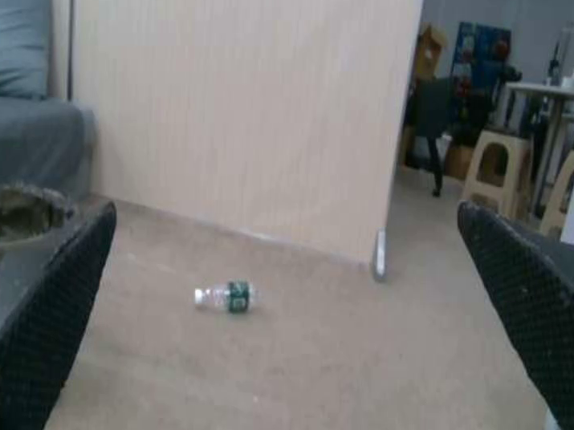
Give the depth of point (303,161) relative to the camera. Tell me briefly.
I'd estimate 1.53 metres.
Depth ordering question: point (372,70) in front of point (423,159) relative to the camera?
Yes
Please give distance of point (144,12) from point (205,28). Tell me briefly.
The distance is about 0.25 metres.
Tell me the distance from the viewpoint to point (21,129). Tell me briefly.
Depth: 1.13 metres.
